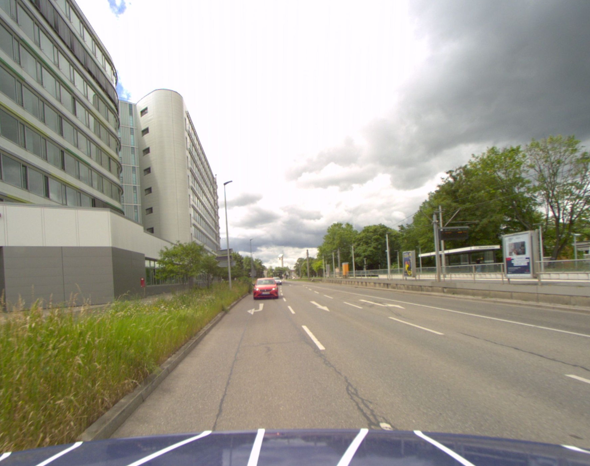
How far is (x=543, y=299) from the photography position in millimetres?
12167

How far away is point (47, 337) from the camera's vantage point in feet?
10.0

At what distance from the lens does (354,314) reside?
13.2 metres

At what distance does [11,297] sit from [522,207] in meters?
61.1

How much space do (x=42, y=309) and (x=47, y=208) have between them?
18.7ft

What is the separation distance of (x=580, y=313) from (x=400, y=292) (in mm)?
13184

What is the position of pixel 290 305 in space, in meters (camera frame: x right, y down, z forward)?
(-0.34, 4.24, 17.29)

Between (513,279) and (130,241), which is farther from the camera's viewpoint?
(130,241)

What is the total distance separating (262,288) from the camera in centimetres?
1974

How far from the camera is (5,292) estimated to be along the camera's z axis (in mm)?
14273

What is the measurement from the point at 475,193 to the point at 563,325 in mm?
34990

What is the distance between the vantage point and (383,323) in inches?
412

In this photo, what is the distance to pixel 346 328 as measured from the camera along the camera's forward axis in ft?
31.9

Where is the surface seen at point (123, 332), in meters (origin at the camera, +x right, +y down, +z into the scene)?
(-3.05, 1.75, 4.90)

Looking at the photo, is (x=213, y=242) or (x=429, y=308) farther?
(x=213, y=242)

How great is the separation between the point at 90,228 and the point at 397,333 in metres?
17.8

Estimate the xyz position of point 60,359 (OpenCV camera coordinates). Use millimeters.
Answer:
(-2539, 1347, 2866)

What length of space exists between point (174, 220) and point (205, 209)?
1946cm

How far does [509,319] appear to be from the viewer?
10.9 meters

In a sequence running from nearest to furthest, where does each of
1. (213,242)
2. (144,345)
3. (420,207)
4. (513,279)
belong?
(144,345)
(513,279)
(420,207)
(213,242)

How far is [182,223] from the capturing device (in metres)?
47.6

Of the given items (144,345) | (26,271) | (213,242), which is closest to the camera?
(144,345)
